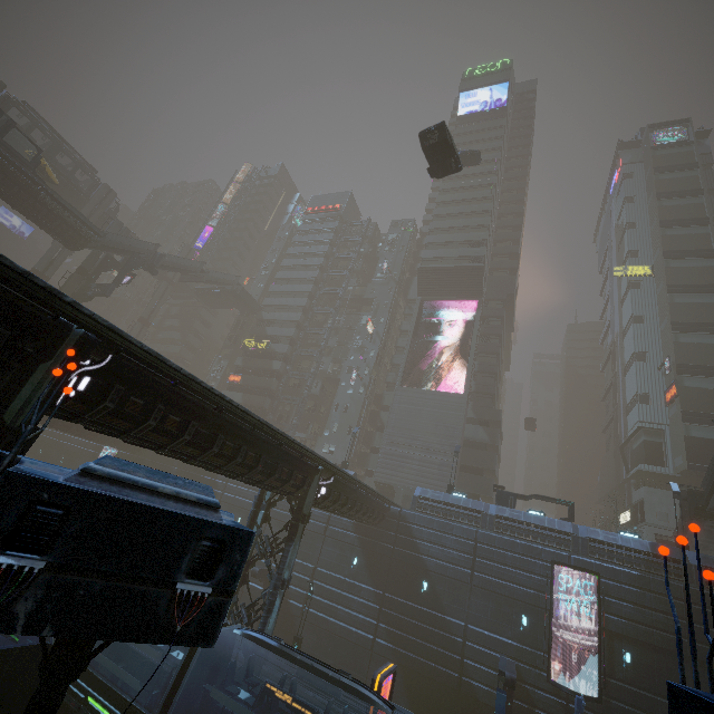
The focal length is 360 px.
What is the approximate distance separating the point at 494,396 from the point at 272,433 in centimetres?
3811

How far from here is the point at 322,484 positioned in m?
20.1

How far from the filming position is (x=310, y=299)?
6125 cm

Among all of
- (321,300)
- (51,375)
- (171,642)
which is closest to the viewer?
(171,642)

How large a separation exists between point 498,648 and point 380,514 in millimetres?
10907

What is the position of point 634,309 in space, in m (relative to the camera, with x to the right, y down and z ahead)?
(39.05, -6.68, 50.28)

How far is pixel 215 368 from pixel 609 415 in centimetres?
6520

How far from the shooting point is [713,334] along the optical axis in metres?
43.0

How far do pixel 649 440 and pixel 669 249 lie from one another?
1086 inches

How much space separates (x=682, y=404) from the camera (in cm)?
4059

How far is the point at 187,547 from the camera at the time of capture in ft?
13.2

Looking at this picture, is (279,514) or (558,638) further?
(279,514)

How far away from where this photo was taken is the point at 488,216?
52.7m

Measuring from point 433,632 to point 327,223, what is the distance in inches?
2473

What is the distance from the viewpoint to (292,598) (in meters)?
28.7

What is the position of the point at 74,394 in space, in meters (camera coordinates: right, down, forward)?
(-6.68, 0.88, 8.44)

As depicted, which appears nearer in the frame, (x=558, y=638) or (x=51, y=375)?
(x=51, y=375)

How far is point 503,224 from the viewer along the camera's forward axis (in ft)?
193

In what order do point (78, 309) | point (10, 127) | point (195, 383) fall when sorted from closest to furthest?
1. point (78, 309)
2. point (195, 383)
3. point (10, 127)

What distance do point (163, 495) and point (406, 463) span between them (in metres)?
40.3

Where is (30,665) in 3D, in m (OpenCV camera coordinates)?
(-8.57, 8.10, 9.38)

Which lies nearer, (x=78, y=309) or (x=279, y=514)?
(x=78, y=309)

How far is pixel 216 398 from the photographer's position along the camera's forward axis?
1170 cm
